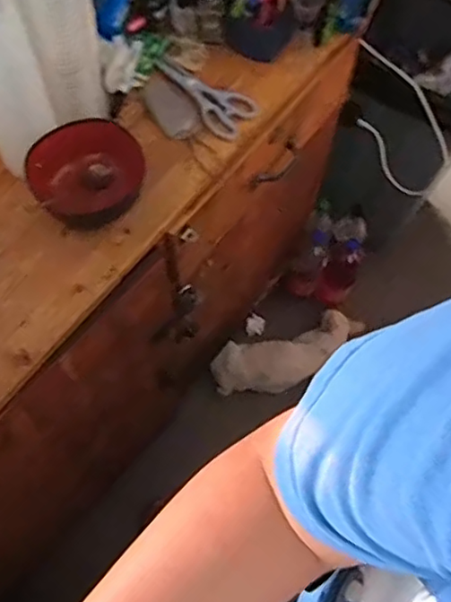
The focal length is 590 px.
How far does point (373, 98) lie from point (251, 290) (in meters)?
0.543

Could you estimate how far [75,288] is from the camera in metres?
0.762

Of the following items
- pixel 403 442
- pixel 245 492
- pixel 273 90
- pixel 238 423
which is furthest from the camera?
pixel 238 423

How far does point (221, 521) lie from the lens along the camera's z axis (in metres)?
0.325

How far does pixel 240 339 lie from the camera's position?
5.312 ft

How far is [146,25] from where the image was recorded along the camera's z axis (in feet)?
3.152

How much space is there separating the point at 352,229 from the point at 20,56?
3.296 feet

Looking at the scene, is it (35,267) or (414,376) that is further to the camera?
(35,267)

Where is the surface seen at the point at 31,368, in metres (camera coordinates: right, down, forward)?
(-0.243, 0.084, 0.715)

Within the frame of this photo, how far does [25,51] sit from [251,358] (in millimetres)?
990

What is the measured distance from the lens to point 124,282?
810mm

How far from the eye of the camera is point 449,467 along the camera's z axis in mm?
224

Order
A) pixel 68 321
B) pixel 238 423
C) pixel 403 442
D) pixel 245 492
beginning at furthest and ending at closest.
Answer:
1. pixel 238 423
2. pixel 68 321
3. pixel 245 492
4. pixel 403 442

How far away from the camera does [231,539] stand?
0.327 metres

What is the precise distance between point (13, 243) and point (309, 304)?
3.297ft

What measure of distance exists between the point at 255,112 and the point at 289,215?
45.4 centimetres

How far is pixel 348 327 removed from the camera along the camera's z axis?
1.574 m

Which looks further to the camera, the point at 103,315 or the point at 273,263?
the point at 273,263

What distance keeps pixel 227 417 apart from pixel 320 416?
1229 mm

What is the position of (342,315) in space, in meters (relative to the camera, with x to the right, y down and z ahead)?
(0.301, 0.041, 1.592)

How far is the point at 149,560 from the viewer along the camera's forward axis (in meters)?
0.321

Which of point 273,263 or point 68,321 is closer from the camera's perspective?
point 68,321

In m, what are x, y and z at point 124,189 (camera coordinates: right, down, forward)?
(-0.144, -0.156, 0.836)
